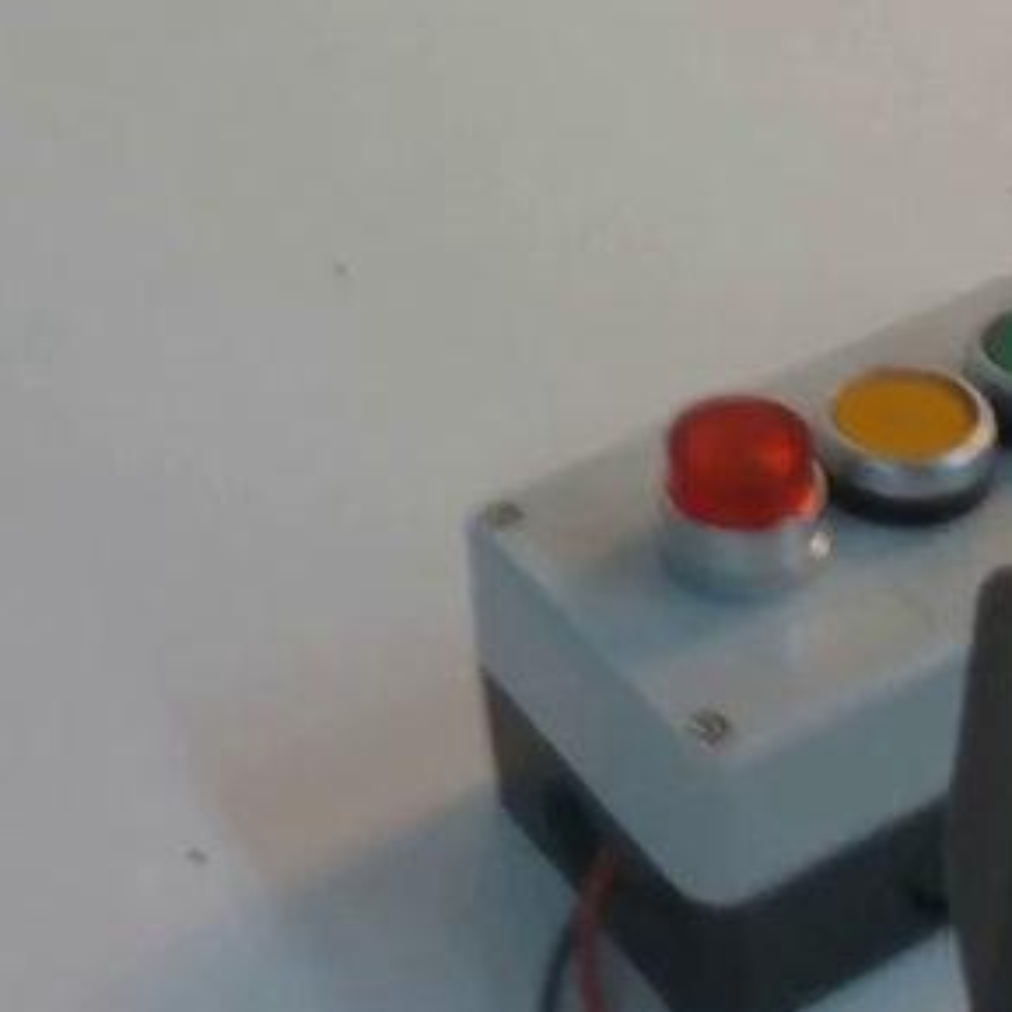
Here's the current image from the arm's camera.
depth from camera for the button located at 905,428 -> Somewhere near 0.354 metres.
Estimate the button located at 905,428's real width, not how big it looks in the image. -> My estimate is 0.027 metres.
